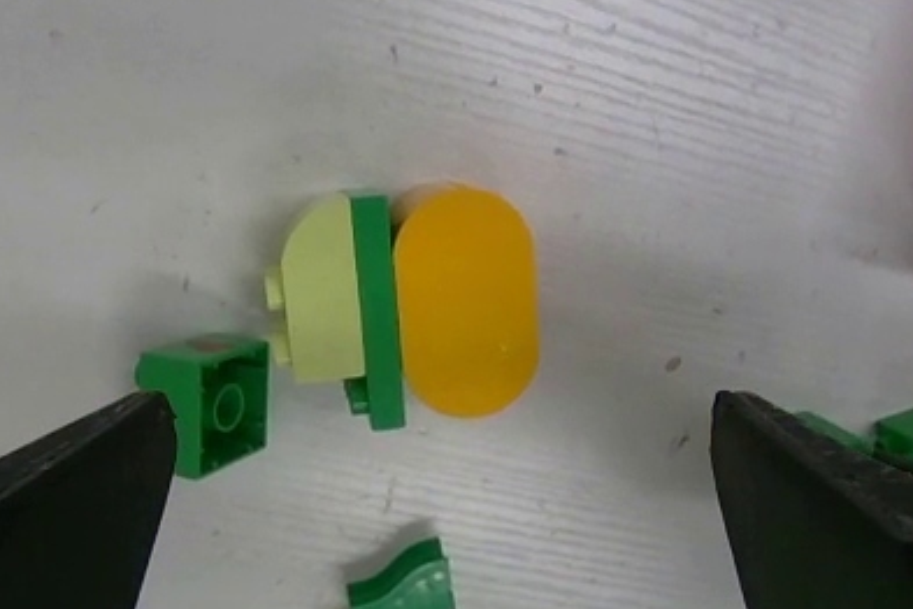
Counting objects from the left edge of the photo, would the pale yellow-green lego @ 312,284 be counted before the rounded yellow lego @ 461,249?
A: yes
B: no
A
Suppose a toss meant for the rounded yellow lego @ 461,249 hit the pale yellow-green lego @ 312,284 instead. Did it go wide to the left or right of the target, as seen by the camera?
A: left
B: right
A
